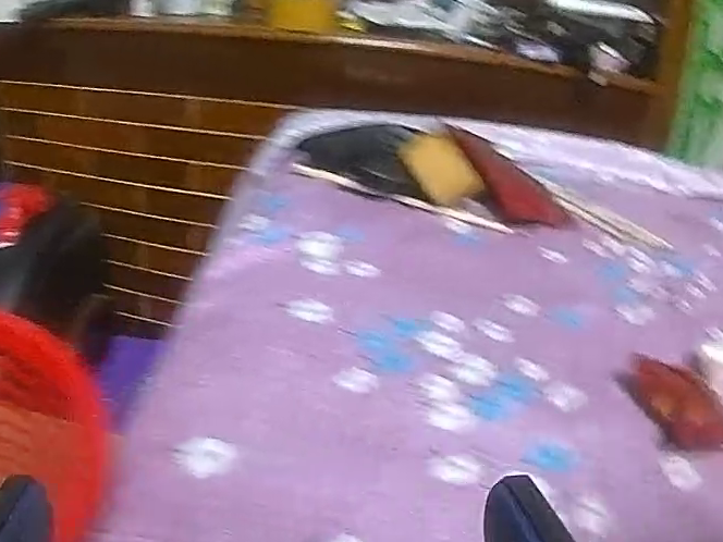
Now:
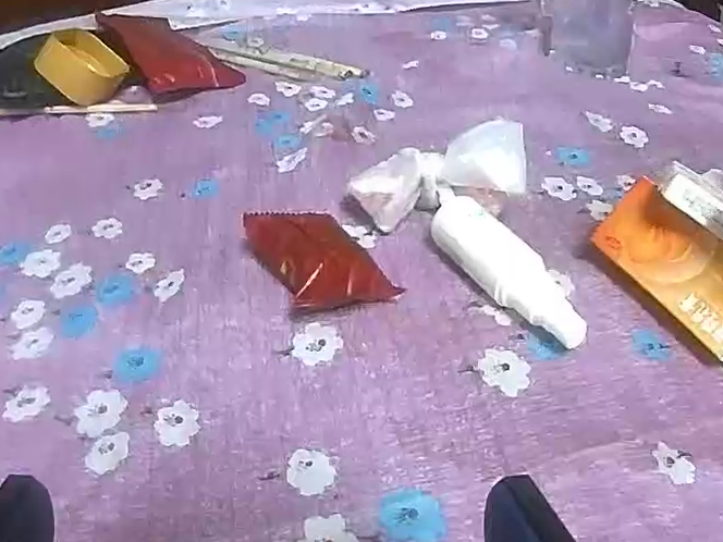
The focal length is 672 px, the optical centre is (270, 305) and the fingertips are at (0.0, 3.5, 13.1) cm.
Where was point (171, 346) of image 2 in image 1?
[577, 449]
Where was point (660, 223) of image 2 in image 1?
out of view
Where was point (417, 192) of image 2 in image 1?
out of view
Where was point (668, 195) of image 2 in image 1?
out of view
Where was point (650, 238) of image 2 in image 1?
out of view
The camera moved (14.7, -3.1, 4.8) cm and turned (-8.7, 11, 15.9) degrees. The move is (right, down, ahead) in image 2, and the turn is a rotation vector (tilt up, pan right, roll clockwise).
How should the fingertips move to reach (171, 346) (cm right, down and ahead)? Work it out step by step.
In image 1: (577, 449)
Lens distortion: too large to triangulate
Estimated depth: about 29.9 cm
Right of the camera = (x - centre x) * depth / focal length = (171 - 270) * 29.9 / 672 = -4.4 cm
Down from the camera = (y - centre y) * depth / focal length = (346 - 305) * 29.9 / 672 = 1.8 cm
Offset = (right, down, depth) - fingertips = (-4.4, 1.8, 29.9) - (0.0, 3.5, 13.1) = (-4.4, -1.7, 16.8) cm
Is that point where the fingertips would close? no
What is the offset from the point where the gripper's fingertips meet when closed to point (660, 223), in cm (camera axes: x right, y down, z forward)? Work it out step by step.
In image 1: out of view, so can't triangulate
Estimated depth: about 29.7 cm
Right of the camera: about 19.8 cm
Down from the camera: about -4.1 cm
Offset = (right, down, depth) - fingertips = (19.8, -4.1, 29.7) - (0.0, 3.5, 13.1) = (19.8, -7.6, 16.6) cm
Is that point where the fingertips would close? no
